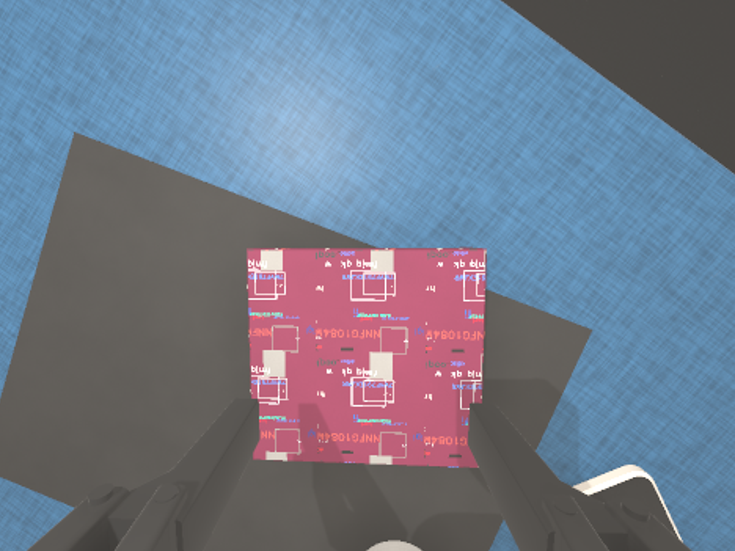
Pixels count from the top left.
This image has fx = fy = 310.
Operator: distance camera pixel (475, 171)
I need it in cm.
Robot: I'd say 17.9 cm.
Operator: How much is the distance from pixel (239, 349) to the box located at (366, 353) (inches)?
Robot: Around 3.3 in.
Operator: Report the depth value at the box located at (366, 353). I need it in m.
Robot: Roughly 0.165 m from the viewpoint.
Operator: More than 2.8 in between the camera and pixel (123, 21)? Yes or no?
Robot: yes
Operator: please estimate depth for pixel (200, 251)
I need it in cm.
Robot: 18.6 cm.
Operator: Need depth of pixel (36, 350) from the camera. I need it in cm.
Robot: That's 19.5 cm.
